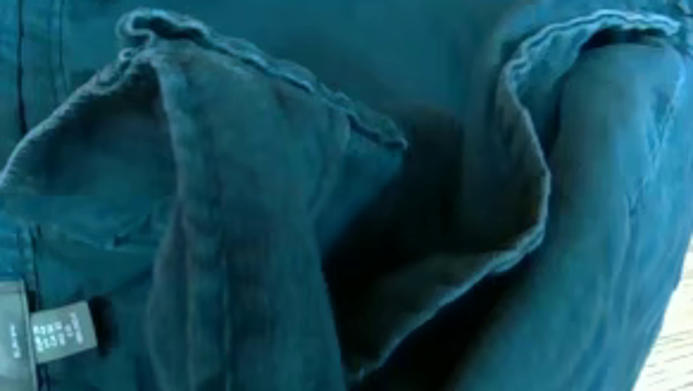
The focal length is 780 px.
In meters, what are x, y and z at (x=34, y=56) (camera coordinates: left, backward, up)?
(0.105, -0.254, 0.047)

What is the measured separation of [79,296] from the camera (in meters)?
0.260

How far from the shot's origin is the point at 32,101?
253 millimetres

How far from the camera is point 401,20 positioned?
0.992 ft

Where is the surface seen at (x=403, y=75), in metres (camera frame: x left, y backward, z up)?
(-0.021, -0.293, 0.046)

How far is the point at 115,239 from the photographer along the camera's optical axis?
25.3cm

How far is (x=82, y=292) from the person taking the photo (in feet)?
0.853

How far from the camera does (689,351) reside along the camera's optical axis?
1.306 ft

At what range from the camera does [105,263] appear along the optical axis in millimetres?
262

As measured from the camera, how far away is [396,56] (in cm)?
29.6

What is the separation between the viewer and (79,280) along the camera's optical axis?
0.852 ft
